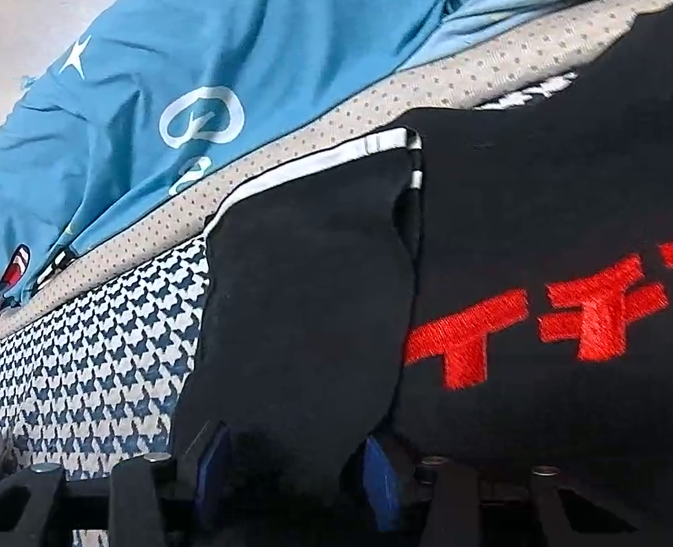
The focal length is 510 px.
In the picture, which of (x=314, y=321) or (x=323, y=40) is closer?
(x=314, y=321)

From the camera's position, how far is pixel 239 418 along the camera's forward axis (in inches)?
7.01

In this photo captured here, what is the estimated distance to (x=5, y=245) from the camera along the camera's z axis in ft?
1.611

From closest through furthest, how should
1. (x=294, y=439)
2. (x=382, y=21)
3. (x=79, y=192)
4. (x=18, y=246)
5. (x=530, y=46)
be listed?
(x=294, y=439), (x=530, y=46), (x=382, y=21), (x=79, y=192), (x=18, y=246)

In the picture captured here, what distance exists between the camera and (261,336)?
19.8cm

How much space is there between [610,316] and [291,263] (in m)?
0.121

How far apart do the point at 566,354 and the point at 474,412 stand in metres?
0.032

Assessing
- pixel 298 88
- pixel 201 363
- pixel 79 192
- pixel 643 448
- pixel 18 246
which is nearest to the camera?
pixel 643 448

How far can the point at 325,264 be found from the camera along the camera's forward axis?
7.69 inches

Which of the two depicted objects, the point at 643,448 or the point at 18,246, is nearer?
the point at 643,448

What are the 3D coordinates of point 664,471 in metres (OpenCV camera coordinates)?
(0.083, 0.047, 0.102)

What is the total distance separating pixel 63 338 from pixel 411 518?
395 millimetres

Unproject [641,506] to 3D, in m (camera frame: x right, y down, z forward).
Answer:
(0.077, 0.055, 0.101)

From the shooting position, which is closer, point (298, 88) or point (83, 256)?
point (298, 88)

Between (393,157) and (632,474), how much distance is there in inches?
5.48

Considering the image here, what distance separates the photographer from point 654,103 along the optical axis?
0.162m

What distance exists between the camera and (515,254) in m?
0.168

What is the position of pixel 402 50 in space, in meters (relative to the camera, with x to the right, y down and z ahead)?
(0.041, -0.133, 0.285)

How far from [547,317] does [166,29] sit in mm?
310

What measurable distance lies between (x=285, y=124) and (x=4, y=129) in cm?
30.9

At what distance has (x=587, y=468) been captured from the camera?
116 millimetres

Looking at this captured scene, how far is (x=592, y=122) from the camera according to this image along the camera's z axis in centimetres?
17.5

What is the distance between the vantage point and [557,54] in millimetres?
231
